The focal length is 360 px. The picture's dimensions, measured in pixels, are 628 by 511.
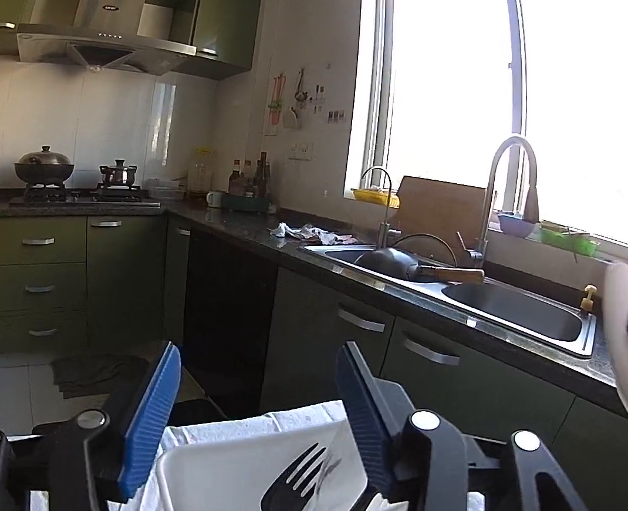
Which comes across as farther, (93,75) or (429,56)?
(93,75)

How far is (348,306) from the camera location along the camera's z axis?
82.1cm

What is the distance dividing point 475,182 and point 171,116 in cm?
180.4

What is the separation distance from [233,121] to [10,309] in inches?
64.79

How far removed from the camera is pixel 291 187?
1827 millimetres

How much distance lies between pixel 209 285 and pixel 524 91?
1405mm

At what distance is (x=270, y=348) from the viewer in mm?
1049

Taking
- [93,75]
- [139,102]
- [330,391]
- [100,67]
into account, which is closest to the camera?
[330,391]

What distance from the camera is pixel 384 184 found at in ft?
5.166

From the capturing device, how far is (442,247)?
1118 mm

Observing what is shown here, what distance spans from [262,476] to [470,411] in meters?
0.563

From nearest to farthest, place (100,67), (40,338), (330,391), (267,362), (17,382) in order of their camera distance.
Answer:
1. (330,391)
2. (267,362)
3. (17,382)
4. (40,338)
5. (100,67)

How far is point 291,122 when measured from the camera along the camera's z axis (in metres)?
1.799

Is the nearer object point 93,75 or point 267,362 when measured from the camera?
point 267,362

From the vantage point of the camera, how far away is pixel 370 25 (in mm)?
1468

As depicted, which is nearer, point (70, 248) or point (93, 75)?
point (70, 248)

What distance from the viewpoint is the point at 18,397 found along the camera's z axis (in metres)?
1.068

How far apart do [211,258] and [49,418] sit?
0.955m

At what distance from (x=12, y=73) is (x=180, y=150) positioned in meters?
1.212

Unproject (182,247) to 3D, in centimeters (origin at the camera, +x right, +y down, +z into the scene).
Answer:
(-57.3, -3.6, 150.8)

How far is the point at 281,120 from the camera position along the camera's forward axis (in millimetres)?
1850

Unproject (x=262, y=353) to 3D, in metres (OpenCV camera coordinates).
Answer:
(-0.155, 0.305, 1.087)

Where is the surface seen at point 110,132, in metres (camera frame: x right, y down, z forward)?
(-1.177, -0.744, 1.802)
